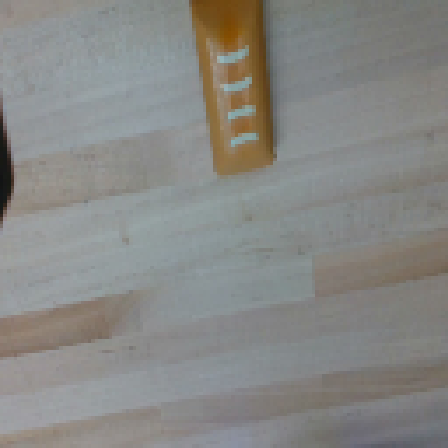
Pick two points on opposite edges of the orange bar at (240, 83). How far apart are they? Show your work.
Real span ≈ 4.4 cm
Edges: (203, 88), (266, 81)
Span in the image = √((266 − 203)² + (88 − 81)²) = 63 px
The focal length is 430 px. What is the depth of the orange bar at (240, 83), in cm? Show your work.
Depth = focal length × real span / span in the image = 430 × 4.4 / 63 = 30.0 cm
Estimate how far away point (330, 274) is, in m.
0.383
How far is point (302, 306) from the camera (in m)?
0.394
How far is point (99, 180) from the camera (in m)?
0.348
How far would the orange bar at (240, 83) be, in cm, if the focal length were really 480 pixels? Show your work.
Depth = focal length × real span / span in the image = 480 × 4.4 / 63 = 33.5 cm
